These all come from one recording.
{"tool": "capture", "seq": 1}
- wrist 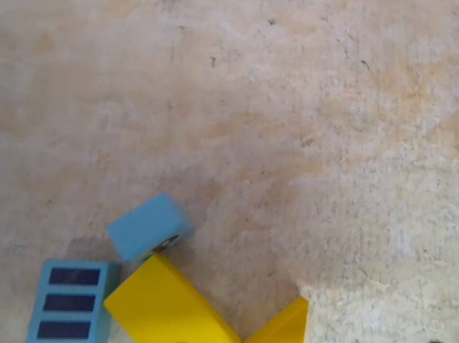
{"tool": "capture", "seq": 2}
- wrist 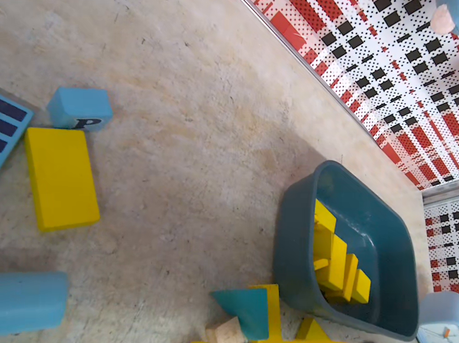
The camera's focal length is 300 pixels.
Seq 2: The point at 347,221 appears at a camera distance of 43.1 cm.
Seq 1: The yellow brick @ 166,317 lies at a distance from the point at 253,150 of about 9.4 cm.
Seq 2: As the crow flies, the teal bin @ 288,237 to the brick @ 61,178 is 19.3 cm.
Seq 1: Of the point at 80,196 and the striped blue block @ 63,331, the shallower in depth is the striped blue block @ 63,331.
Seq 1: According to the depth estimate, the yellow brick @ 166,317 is 15.3 cm from the camera.
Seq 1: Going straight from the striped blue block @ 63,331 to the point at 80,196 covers 6.3 cm.
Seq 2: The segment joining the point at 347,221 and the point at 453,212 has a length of 48.0 cm.
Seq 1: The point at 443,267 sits 15.5 cm from the camera.
